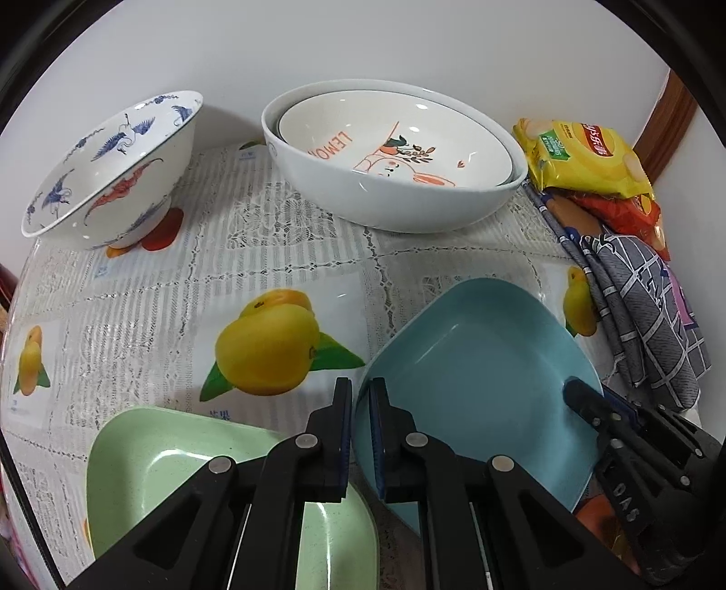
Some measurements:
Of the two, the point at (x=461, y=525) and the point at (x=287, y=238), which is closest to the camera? point at (x=461, y=525)
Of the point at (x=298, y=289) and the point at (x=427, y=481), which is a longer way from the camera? point at (x=298, y=289)
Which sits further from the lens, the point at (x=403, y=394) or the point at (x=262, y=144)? point at (x=262, y=144)
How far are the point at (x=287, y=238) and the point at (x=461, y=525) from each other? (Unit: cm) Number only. 18.0
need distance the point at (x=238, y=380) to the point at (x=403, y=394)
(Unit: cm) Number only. 8.2
